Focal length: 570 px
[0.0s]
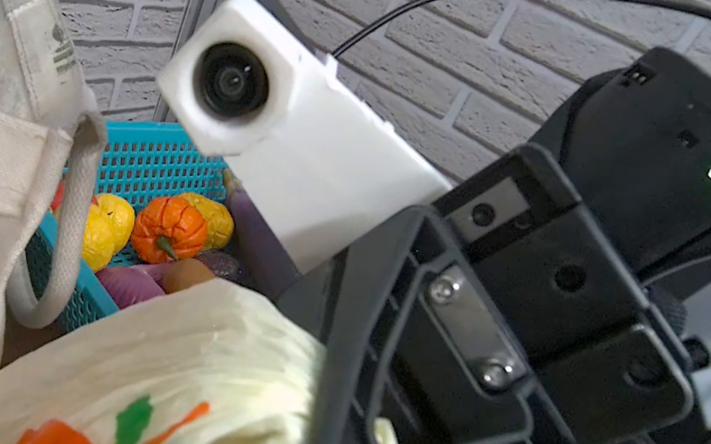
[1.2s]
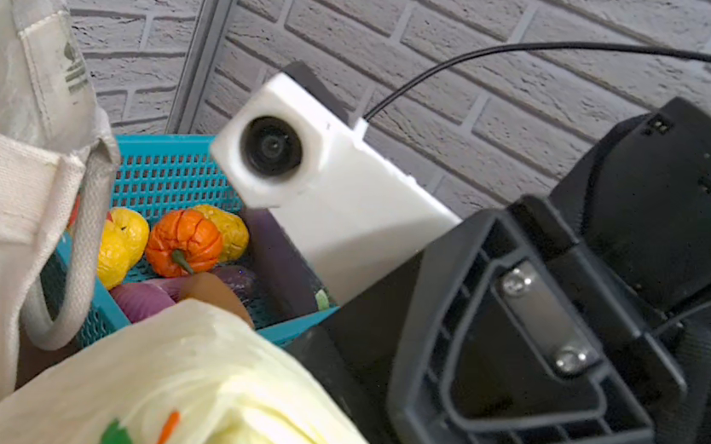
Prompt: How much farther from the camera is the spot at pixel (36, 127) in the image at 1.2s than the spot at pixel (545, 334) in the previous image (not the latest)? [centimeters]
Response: 7.7 centimetres

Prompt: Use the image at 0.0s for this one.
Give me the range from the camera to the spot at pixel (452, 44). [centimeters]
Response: 72.1 centimetres

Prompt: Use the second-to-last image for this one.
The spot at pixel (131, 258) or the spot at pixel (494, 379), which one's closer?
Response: The spot at pixel (494, 379)

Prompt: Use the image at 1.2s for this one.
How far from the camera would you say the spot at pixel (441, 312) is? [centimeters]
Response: 16.4 centimetres

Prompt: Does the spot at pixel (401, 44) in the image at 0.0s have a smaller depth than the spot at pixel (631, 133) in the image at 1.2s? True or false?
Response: False

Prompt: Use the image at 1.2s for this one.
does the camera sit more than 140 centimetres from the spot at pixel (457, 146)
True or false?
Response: False

